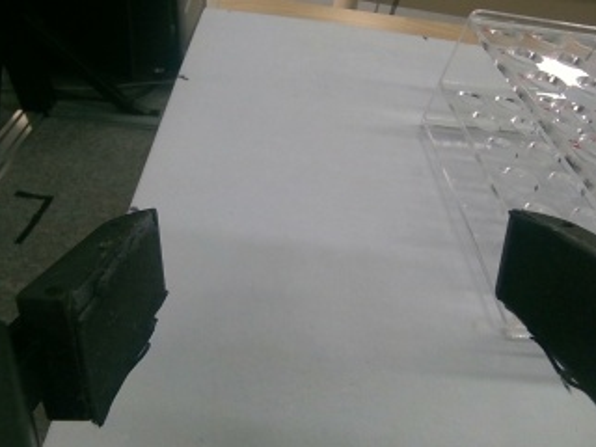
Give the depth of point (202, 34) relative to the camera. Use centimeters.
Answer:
Approx. 31.6 cm
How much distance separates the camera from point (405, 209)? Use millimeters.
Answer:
Approx. 214 mm
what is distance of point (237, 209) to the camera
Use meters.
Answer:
Approx. 0.196 m
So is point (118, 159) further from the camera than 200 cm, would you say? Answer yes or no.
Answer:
No
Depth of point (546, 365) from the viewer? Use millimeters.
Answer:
Approx. 164 mm
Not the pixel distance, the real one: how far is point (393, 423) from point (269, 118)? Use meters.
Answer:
Approx. 0.183 m
